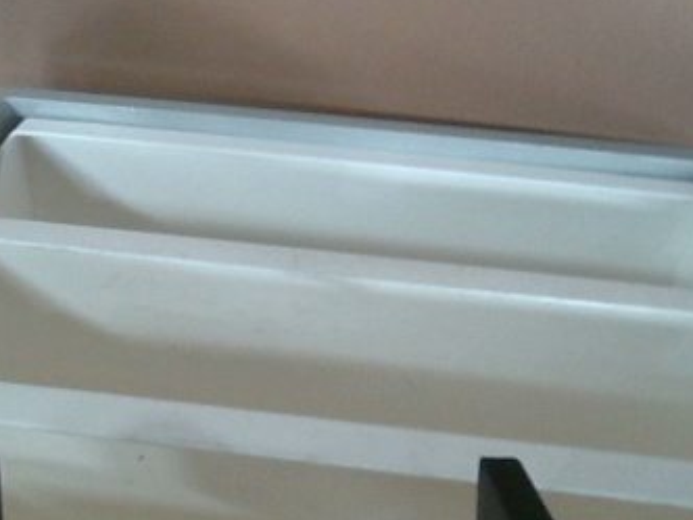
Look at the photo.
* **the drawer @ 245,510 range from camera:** 17.8 centimeters
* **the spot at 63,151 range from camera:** 28.3 centimeters
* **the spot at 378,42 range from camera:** 28.4 centimeters
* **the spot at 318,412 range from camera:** 25.1 centimeters
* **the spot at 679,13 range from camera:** 27.1 centimeters
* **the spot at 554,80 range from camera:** 28.7 centimeters
